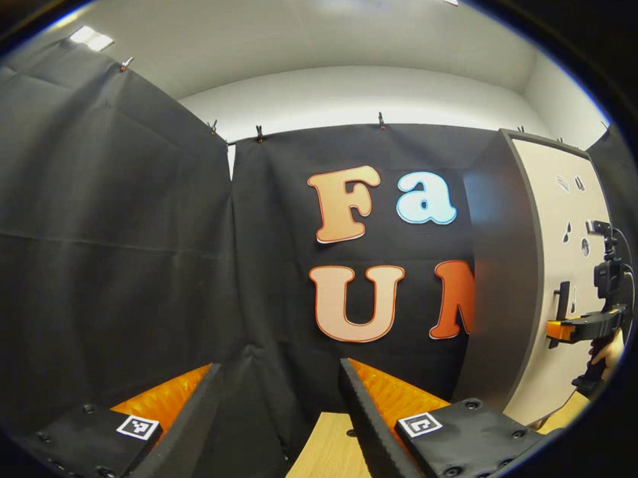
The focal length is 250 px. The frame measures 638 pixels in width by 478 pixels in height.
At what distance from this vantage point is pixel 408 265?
0.798 meters

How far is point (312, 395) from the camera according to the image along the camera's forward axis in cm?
79.9

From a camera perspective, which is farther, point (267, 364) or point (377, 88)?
point (377, 88)

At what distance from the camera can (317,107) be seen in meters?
1.029

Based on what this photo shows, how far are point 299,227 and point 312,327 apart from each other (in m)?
0.433

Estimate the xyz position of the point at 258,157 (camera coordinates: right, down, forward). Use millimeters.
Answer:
(-254, -413, 1000)

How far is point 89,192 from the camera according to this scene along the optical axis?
0.331 m

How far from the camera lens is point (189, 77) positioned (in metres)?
1.098

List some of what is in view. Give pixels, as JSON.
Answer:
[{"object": "handle", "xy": [563, 297]}, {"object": "light wooden table", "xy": [327, 466]}, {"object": "cabinet", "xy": [498, 282]}]

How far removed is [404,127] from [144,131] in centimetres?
99.5

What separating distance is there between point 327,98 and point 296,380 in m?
1.475

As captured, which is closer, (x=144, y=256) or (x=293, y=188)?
(x=144, y=256)

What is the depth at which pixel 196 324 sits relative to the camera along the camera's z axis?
63.1cm

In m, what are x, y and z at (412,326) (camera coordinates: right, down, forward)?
(0.330, 0.329, 0.744)

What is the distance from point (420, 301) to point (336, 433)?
0.599m

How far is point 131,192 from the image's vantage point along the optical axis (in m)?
0.458

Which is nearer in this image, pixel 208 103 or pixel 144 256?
pixel 144 256

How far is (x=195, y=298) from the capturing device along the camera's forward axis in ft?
2.161
